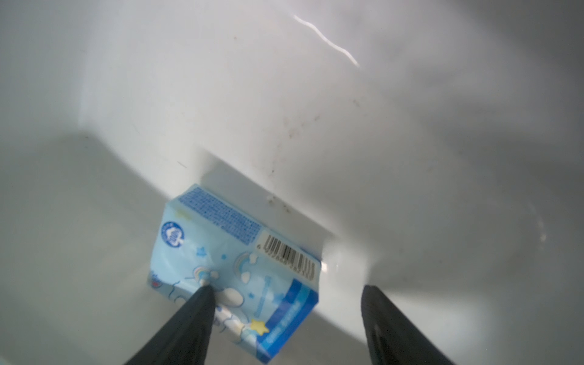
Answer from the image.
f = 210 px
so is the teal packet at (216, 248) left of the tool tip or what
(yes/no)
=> yes
